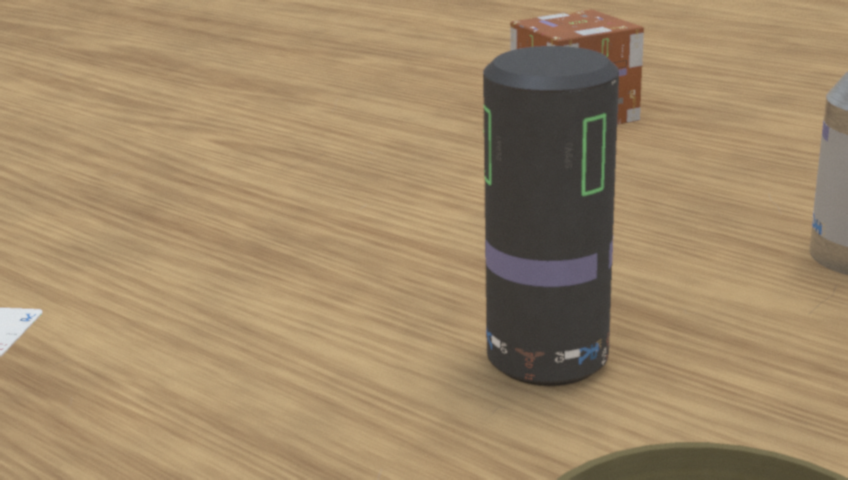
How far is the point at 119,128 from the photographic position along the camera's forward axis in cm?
83.1

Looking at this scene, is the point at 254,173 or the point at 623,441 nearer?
the point at 623,441

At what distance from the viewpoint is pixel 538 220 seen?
1.500 feet

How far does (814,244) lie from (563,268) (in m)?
0.193

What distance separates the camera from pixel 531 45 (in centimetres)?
78.9

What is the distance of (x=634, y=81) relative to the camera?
2.608 feet

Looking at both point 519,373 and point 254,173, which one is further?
point 254,173

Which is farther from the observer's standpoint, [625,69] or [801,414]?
[625,69]

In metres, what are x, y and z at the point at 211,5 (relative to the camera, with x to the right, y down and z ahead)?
(-0.217, -0.239, 1.193)

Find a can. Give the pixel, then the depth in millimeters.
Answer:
[549, 211], 455 millimeters

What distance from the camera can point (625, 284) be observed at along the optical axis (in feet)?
1.894

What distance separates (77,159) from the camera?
0.774m

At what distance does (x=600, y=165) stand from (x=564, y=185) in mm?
17

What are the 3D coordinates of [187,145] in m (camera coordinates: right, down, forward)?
(-0.160, -0.064, 0.792)

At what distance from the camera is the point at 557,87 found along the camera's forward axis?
435 mm

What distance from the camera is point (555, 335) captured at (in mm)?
477

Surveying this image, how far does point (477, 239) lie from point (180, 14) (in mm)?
633

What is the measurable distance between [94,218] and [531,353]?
0.312 metres
